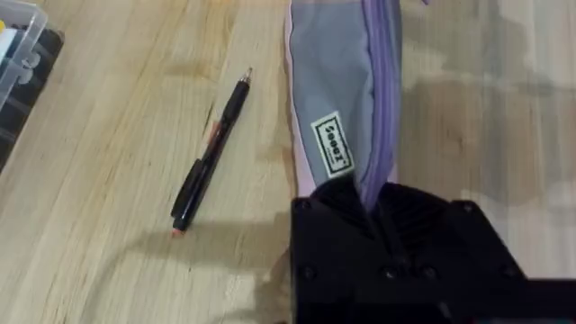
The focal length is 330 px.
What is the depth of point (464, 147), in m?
0.274
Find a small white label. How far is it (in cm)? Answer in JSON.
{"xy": [327, 126], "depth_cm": 21.4}
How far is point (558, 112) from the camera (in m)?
0.291
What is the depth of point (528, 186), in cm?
26.7
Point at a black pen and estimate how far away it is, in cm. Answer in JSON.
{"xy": [193, 190], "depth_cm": 24.0}
